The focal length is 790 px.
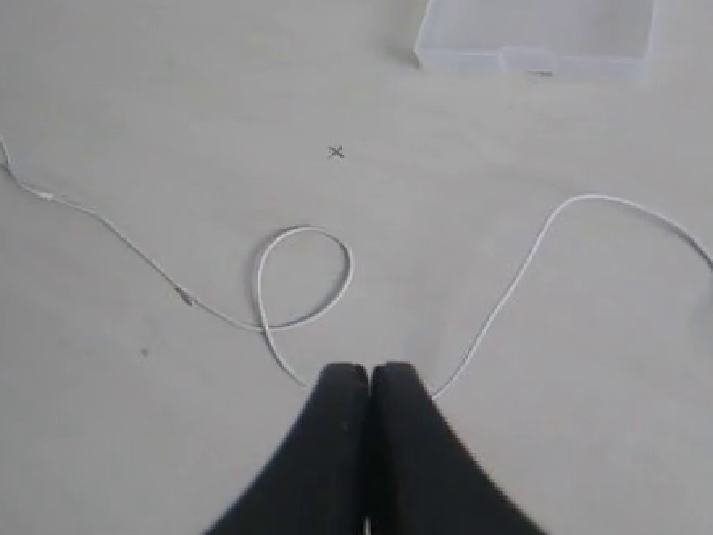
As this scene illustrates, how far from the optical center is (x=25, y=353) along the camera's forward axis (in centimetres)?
42.4

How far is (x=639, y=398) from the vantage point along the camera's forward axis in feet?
1.058

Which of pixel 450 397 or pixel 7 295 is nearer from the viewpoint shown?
pixel 450 397

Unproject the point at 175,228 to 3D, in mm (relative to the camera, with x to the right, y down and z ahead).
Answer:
(-95, -21, 415)

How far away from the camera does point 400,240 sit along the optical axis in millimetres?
373

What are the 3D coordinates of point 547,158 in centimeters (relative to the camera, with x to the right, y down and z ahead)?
(8.8, -5.0, 36.0)

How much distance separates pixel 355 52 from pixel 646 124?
15.1 cm

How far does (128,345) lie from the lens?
405 mm

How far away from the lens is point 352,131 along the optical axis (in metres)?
0.397

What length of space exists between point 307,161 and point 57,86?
0.579 ft

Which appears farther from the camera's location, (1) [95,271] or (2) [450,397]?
(1) [95,271]

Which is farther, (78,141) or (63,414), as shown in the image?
(78,141)

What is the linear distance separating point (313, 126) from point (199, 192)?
7.0cm

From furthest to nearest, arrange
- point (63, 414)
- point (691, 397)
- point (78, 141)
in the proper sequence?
point (78, 141) → point (63, 414) → point (691, 397)

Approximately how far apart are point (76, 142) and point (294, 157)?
0.138m

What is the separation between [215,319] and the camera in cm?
39.3

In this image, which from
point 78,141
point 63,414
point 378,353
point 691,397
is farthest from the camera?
point 78,141

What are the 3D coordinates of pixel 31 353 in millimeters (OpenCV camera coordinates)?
(-169, 44, 423)

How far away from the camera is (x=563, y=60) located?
1.215 ft

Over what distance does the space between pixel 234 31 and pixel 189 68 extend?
0.033m

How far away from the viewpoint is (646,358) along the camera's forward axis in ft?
1.068

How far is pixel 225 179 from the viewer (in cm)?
41.3

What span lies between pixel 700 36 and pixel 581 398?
17.2cm
